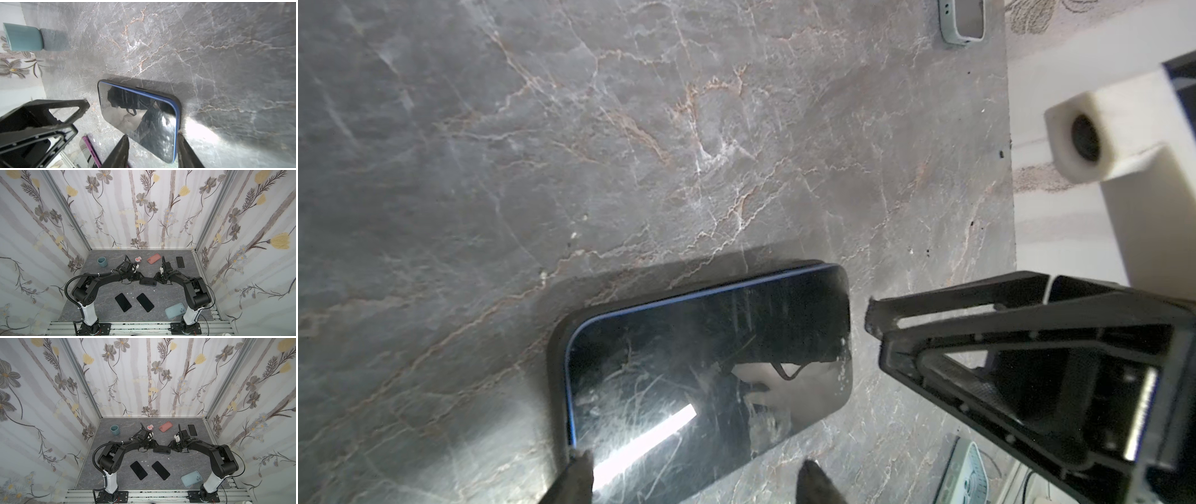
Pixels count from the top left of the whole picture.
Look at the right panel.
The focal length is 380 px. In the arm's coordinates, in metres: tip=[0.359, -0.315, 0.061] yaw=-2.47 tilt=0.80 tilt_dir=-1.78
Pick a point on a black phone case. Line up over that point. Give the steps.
Black phone case: at (557, 372)
Where the gripper would land: (619, 426)
Error right in the picture ≈ -0.019 m
Error up in the picture ≈ 0.019 m
Picture right, in the arm's axes = (cos(yaw), sin(yaw)) = (cos(-2.47), sin(-2.47)) = (-0.783, -0.622)
Picture up, in the arm's axes = (-sin(yaw), cos(yaw)) = (0.622, -0.783)
Move = error right · picture right + error up · picture up = -0.019 · (-0.783, -0.622) + 0.019 · (0.622, -0.783) = (0.027, -0.003) m
Target = tip + move = (0.359, -0.315) + (0.027, -0.003) = (0.386, -0.318) m
Length of the move = √(0.027² + (-0.003)²) = 0.027 m
Lined up already (within 0.02 m)? 0.027 ≥ 0.02, so no
